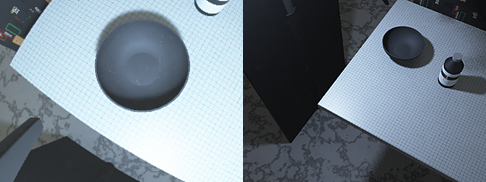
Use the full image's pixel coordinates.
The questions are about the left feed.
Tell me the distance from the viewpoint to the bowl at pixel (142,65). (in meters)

0.381

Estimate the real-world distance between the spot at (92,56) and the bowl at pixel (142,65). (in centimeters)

10.3

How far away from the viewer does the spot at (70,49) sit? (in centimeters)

40.4

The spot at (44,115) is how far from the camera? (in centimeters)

131.2

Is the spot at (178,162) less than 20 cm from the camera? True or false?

False

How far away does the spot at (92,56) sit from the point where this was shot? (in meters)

0.397

